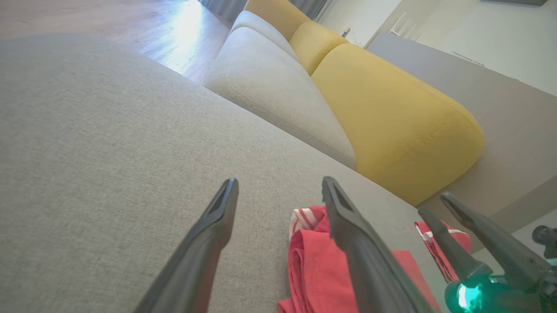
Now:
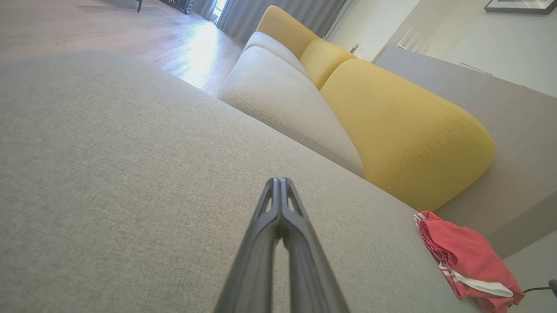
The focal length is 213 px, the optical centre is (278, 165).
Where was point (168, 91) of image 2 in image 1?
[150, 81]
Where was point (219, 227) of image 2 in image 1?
hidden
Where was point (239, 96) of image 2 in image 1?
[229, 84]
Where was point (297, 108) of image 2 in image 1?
[290, 97]
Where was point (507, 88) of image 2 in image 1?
[499, 81]
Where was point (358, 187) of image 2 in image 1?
[355, 183]
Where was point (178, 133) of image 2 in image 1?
[164, 134]
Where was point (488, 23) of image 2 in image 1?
[482, 11]
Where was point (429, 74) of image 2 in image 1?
[422, 63]
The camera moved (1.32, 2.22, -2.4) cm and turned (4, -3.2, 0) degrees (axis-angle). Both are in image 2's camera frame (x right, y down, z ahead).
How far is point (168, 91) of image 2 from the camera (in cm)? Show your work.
Same point in image 1: (150, 81)
Lens distortion: small
Corrected for the turn = (150, 81) rotated by (-4, 3.2, 0) degrees = (168, 100)
Disparity in y = 100 - 91 = 9 px, too small to triangulate
Estimated depth ~ 33.7 cm
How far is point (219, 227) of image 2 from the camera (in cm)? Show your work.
Same point in image 1: hidden, so can't triangulate
Estimated depth ~ 20.0 cm
